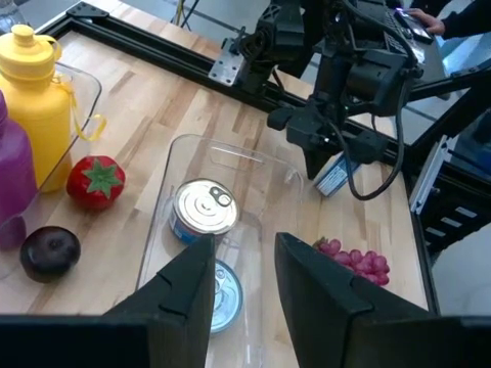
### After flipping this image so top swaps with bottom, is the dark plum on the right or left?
Left.

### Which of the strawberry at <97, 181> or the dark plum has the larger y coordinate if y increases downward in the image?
The dark plum.

